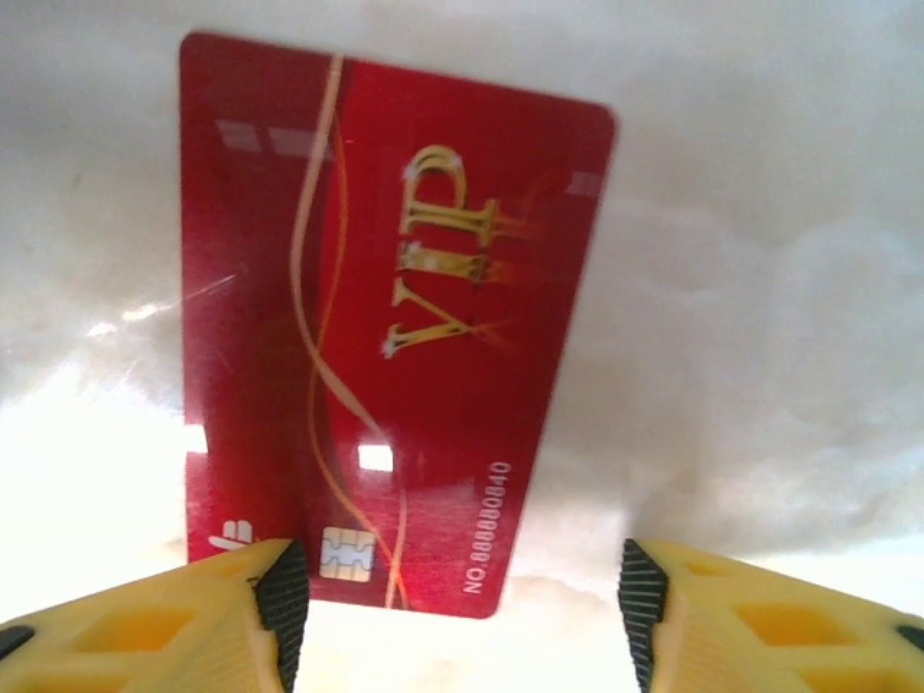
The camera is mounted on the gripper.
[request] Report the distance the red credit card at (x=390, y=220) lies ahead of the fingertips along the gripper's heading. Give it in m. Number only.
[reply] 0.007
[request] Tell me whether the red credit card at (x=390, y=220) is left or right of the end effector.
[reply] left
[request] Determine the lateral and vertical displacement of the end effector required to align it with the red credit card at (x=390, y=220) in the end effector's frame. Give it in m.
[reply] left: 0.010 and up: 0.055
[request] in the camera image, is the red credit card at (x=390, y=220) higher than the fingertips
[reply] yes
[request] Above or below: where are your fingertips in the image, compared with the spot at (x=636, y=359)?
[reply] below
